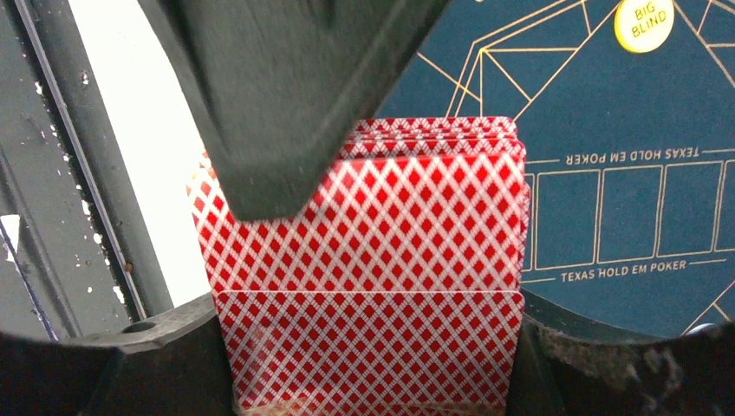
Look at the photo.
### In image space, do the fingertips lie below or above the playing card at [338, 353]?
above

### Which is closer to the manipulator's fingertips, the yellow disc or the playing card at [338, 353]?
the playing card

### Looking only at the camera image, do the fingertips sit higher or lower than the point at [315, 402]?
higher

